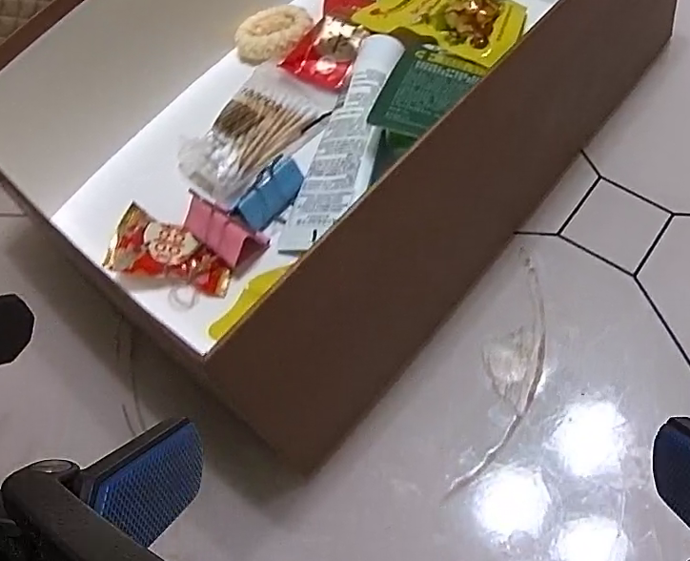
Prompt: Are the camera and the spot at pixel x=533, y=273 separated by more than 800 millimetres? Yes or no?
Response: no

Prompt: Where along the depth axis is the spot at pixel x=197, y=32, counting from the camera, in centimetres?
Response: 43.7 centimetres.

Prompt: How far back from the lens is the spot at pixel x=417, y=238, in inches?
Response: Roughly 10.6 inches from the viewpoint.

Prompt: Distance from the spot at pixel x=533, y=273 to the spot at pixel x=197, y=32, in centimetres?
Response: I'd say 26.4 centimetres.

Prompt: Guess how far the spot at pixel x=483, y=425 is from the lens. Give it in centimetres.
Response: Estimated at 30.4 centimetres.

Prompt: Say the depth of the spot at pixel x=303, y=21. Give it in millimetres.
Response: Around 446 millimetres.

